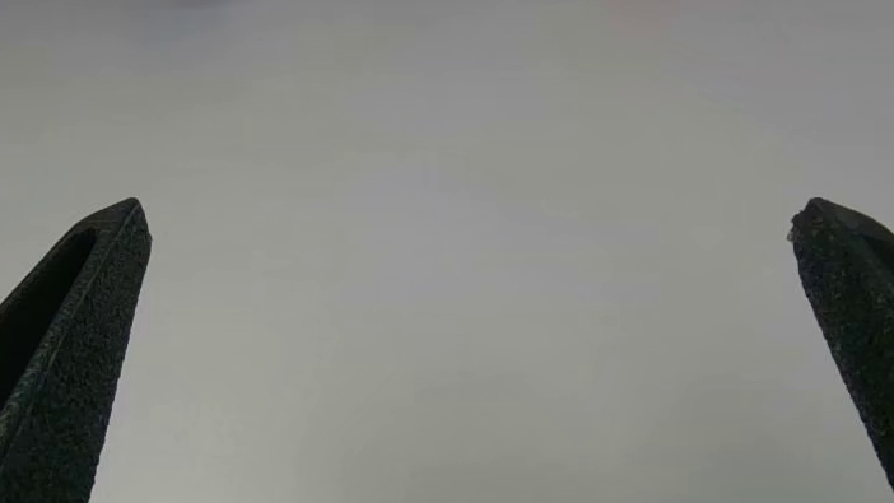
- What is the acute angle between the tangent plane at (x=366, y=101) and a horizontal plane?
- 0 deg
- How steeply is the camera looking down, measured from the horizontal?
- 41 deg
